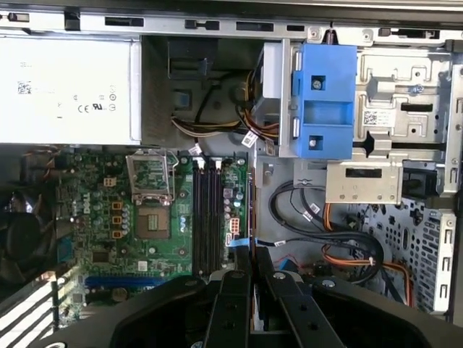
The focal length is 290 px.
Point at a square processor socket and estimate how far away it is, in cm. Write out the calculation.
Position in the image: (152, 219)
Edge pixels: (137, 222), (168, 222)
Size in the image = 168 - 137 = 31 px
Real size ≈ 4.0 cm
Distance from the camera = focal length · real size / size in the image = 290 · 4.0 / 31 = 37.4 cm
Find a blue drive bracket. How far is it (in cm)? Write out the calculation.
Position in the image: (323, 85)
Edge pixels: (320, 159), (325, 45)
Size in the image = √((325 - 320)² + (159 - 45)²) = 114 px
Real size ≈ 8.2 cm
Distance from the camera = focal length · real size / size in the image = 290 · 8.2 / 114 = 20.9 cm
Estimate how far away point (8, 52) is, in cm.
20.9
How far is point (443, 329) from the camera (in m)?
0.08
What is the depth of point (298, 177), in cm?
32.5
